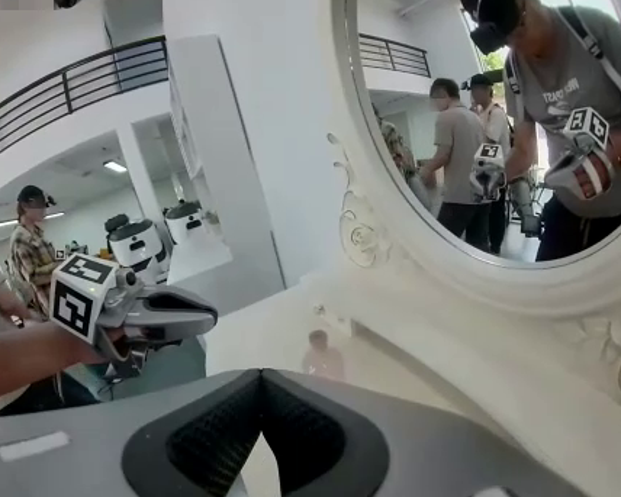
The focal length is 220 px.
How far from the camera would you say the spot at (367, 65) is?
0.343 m.
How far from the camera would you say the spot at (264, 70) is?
0.579 m.
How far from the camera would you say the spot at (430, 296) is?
0.381 m.
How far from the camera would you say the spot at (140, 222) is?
1.969 m.
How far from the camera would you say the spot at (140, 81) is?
2.039 m.
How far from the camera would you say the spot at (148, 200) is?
2.401 m.
